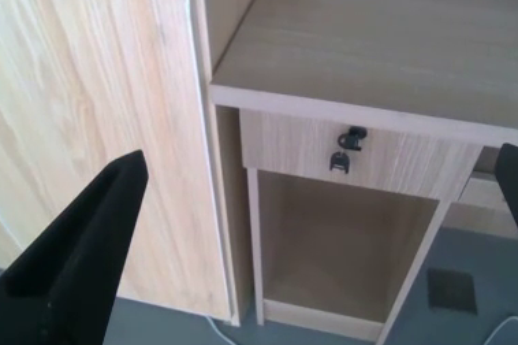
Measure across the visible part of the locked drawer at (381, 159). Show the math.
Real size ≈ 27.9 cm
Edges: (242, 138), (469, 173)
Size in the image = √((469 − 242)² + (173 − 138)²) = 230 px
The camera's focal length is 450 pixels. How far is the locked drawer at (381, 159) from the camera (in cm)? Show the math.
Distance = focal length × real size ÷ size in the image = 450 × 27.9 ÷ 230 = 54.6 cm
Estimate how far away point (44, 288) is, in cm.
8.7
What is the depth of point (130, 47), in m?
0.495
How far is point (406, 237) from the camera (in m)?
0.818
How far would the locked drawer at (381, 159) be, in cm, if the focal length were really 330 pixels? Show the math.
Distance = focal length × real size ÷ size in the image = 330 × 27.9 ÷ 230 = 40.0 cm
